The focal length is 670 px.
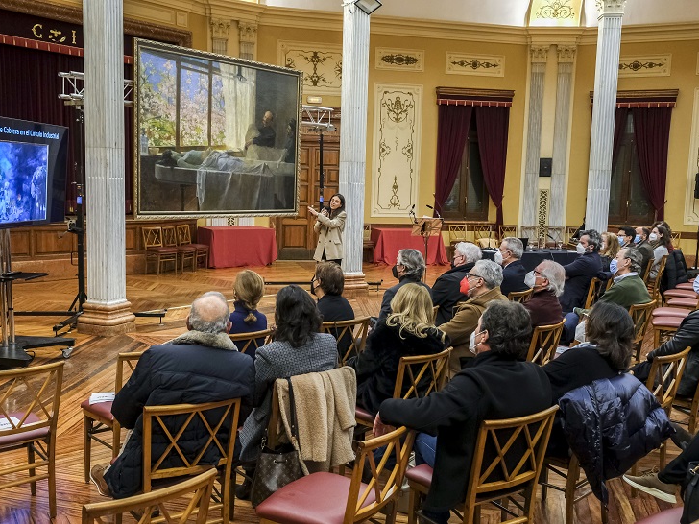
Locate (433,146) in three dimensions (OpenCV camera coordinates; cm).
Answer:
(167, -231, 1345)

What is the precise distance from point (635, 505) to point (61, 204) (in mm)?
5148

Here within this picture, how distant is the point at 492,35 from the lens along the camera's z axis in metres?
13.4

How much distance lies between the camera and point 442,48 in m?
13.3

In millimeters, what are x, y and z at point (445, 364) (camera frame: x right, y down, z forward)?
(502, 538, 3550)

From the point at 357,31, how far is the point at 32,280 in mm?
5840

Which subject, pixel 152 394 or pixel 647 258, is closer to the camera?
pixel 152 394

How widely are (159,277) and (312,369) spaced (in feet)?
25.5

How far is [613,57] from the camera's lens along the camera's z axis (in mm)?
10556

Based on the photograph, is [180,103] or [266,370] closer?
[266,370]

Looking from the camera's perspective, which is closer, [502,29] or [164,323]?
[164,323]

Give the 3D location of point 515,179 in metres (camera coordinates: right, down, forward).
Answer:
(3.38, -1.68, 13.81)

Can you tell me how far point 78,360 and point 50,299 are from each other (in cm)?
302

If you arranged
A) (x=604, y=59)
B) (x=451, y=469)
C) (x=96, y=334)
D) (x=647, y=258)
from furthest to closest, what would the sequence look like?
(x=604, y=59), (x=647, y=258), (x=96, y=334), (x=451, y=469)

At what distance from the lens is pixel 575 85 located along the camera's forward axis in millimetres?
13521

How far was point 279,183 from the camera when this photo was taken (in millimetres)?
9261

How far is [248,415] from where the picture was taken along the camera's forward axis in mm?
2976

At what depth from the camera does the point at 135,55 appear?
684 cm

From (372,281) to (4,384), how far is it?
6.07 meters

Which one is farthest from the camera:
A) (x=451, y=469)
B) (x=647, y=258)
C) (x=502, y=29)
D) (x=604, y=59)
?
(x=502, y=29)

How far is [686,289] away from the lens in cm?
784

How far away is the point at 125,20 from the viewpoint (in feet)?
34.1

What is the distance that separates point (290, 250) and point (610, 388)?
33.7 ft
